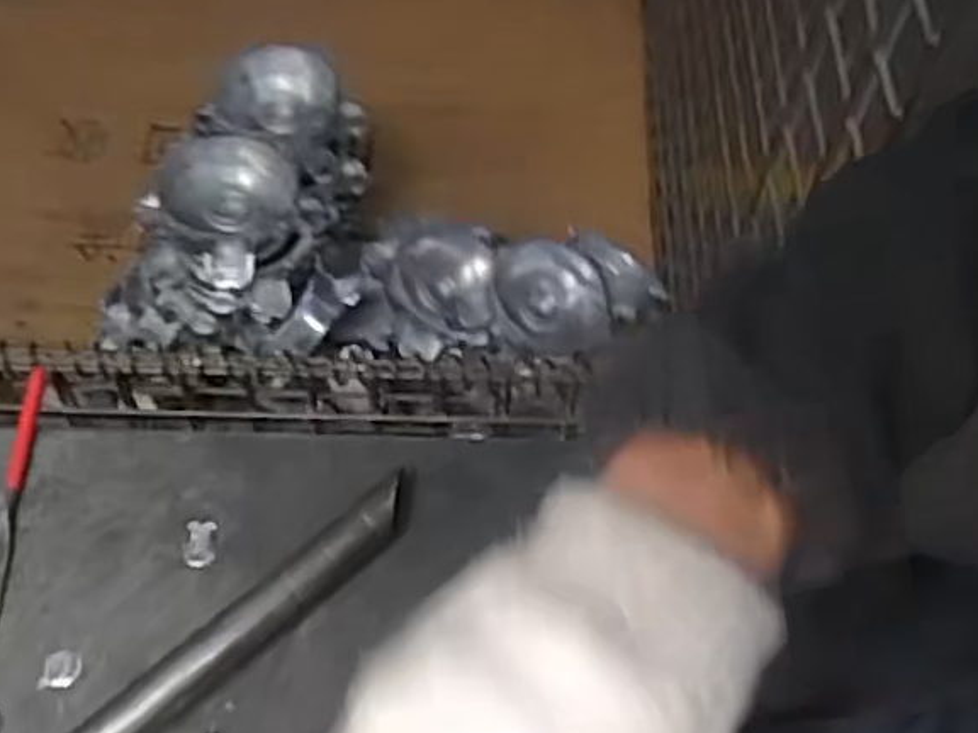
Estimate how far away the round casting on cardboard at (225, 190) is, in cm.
99.1
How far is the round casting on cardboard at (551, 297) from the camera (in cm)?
111.9
